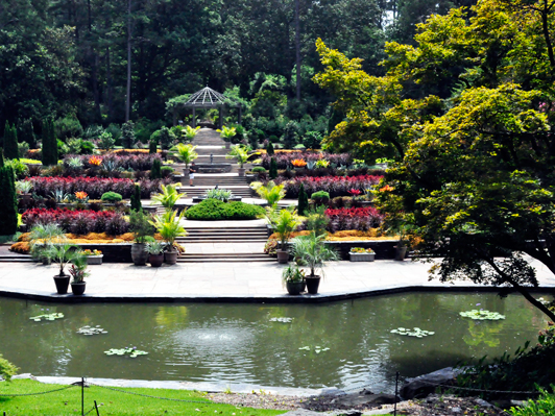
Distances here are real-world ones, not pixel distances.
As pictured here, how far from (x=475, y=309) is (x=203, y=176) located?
2326 cm

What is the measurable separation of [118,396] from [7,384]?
1.84m

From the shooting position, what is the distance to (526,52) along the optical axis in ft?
37.0

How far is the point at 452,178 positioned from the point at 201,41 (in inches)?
2049

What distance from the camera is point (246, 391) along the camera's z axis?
34.1 feet

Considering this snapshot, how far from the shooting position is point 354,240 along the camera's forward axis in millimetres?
22527

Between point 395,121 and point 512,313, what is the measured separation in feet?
21.9

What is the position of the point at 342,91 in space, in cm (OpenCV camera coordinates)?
(130, -232, 1269)

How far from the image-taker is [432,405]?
917 centimetres

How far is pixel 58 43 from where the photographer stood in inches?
2177

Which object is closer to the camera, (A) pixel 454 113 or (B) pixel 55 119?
(A) pixel 454 113

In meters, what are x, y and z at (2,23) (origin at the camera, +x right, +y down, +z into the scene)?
(-23.03, -15.47, 53.07)

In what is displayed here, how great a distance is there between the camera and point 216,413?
8.95m

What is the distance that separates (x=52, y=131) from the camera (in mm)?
38863

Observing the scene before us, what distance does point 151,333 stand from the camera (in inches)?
548

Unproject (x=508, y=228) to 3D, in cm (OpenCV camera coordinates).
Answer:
(359, 32, 997)

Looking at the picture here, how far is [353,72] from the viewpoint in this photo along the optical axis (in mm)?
12562

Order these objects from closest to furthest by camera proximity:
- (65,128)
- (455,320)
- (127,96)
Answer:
(455,320) < (65,128) < (127,96)

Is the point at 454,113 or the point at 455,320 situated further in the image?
the point at 455,320

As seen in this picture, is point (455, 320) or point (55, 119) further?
point (55, 119)

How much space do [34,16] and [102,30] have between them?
19.7 feet

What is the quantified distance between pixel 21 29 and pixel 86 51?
23.8 feet

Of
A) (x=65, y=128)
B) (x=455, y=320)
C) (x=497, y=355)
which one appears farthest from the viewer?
(x=65, y=128)
